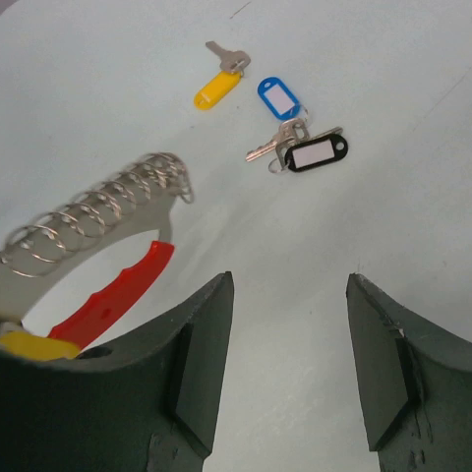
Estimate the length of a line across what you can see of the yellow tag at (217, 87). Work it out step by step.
Actual span ≈ 4.2 cm
Edge pixels: (197, 107), (232, 74)
Apparent span = √((232 − 197)² + (107 − 74)²) = 48 px
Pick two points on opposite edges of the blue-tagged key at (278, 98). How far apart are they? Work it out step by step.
Actual span ≈ 2.1 cm
Edge pixels: (268, 107), (288, 90)
Apparent span = √((288 − 268)² + (107 − 90)²) = 26 px
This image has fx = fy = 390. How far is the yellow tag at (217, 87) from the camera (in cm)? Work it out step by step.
Depth = focal length × actual span ÷ apparent span = 390 × 4.2 ÷ 48 = 34.1 cm
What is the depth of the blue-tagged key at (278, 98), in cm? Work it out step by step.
Depth = focal length × actual span ÷ apparent span = 390 × 2.1 ÷ 26 = 31.5 cm
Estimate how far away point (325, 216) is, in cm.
27.6
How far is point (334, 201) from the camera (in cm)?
27.8
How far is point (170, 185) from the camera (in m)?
0.22
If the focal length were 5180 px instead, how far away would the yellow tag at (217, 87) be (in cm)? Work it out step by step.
Depth = focal length × actual span ÷ apparent span = 5180 × 4.2 ÷ 48 = 453.2 cm
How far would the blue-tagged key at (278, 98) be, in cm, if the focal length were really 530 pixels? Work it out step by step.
Depth = focal length × actual span ÷ apparent span = 530 × 2.1 ÷ 26 = 42.8 cm
